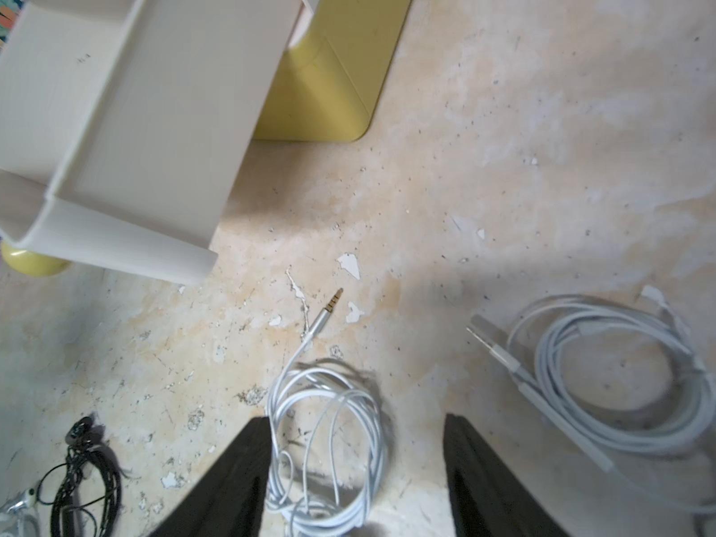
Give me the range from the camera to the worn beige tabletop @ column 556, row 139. 15.7 centimeters
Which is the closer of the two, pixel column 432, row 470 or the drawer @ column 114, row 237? The drawer @ column 114, row 237
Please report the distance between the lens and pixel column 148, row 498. 21.1 centimeters
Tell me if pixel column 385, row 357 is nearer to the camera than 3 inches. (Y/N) N
